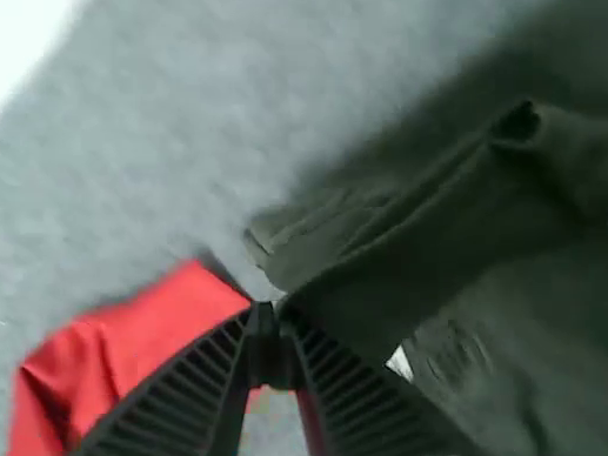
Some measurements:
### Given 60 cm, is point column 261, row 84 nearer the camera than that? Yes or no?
Yes

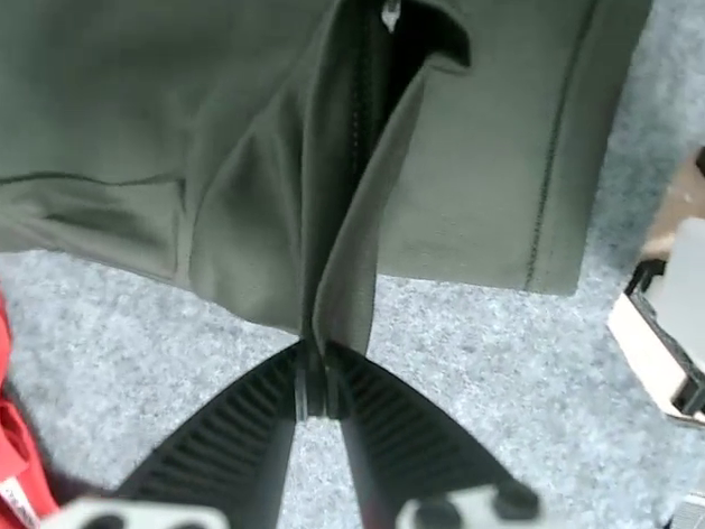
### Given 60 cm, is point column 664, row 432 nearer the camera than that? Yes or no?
Yes

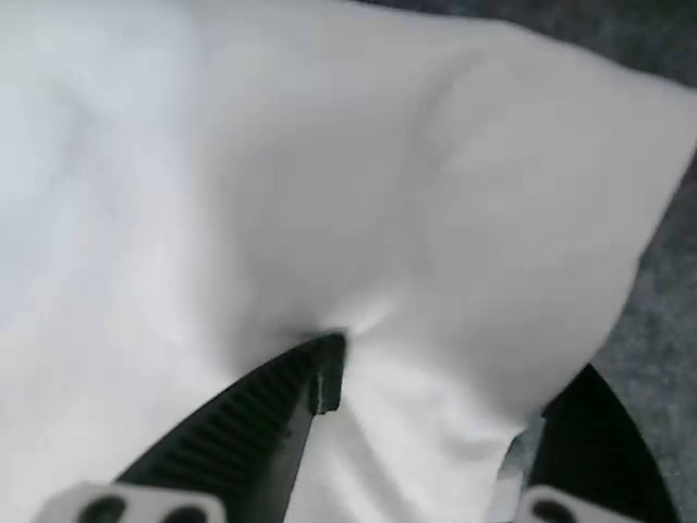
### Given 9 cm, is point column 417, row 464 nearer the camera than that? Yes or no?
No

